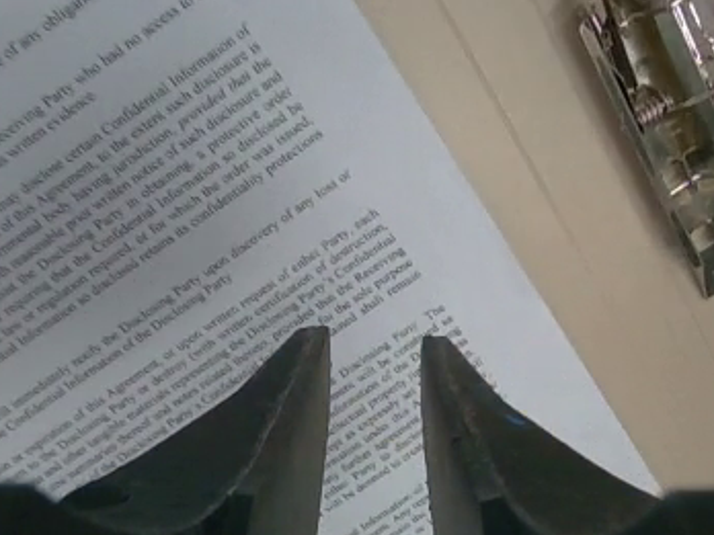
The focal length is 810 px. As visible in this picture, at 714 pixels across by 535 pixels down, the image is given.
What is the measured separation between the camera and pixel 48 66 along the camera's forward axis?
187 millimetres

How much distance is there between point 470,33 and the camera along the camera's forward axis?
19.9cm

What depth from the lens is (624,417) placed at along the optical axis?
25.0 centimetres

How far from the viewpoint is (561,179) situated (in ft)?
0.712

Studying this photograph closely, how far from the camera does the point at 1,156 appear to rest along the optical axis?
193 millimetres

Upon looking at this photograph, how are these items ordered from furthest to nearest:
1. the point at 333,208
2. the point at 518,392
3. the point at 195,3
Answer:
the point at 518,392, the point at 333,208, the point at 195,3

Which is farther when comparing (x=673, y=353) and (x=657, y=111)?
(x=673, y=353)

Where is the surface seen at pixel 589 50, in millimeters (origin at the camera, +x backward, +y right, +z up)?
(-203, 60, 56)

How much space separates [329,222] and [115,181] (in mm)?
54

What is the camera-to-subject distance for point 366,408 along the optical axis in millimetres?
233

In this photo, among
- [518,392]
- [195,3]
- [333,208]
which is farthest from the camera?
[518,392]

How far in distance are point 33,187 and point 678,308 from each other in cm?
18.2

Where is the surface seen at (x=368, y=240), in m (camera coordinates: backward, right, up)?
(-0.214, 0.003, 0.007)

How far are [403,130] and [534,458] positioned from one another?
0.429 ft

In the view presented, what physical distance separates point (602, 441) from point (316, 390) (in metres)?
0.160

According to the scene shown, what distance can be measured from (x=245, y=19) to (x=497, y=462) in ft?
0.451

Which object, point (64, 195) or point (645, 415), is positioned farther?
point (645, 415)

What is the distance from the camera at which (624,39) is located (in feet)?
0.645

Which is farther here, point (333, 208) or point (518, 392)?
point (518, 392)

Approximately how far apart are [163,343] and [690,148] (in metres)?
0.149

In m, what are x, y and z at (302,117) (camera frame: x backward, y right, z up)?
(-0.200, -0.013, 0.037)

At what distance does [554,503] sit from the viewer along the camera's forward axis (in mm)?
74

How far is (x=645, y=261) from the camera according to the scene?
9.08 inches
